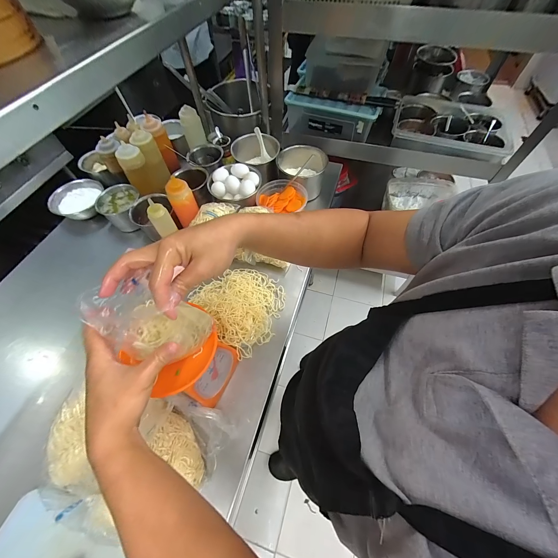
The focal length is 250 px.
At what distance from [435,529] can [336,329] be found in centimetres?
139.3

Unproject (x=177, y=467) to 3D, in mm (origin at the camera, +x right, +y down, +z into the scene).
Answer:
(-167, 312, 410)

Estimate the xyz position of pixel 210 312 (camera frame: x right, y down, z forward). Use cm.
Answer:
(-15.5, 7.6, 56.1)

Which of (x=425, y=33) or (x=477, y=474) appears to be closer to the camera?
(x=477, y=474)

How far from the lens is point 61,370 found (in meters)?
0.563

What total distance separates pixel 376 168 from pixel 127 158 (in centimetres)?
95.7

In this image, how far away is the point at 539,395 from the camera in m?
0.141

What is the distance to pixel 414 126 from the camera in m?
0.886

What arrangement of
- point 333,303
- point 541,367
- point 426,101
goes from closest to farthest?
1. point 541,367
2. point 426,101
3. point 333,303

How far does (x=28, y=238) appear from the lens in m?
1.546

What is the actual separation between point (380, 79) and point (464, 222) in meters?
1.096

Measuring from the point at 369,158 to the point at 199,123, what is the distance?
1.987ft

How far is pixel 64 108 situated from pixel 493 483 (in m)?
1.724

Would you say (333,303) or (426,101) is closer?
(426,101)

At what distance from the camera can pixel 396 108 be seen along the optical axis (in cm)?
83.4

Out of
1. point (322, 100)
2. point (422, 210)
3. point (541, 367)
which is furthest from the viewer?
point (322, 100)

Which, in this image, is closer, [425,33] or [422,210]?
[422,210]

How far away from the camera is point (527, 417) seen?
0.140 meters

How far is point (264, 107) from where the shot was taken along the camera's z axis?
800mm

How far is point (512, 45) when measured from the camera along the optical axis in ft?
1.898

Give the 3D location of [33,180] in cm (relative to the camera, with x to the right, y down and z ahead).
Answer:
(-134.1, -54.0, 136.0)

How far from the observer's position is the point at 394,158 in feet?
2.834

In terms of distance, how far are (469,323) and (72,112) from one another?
1.671m
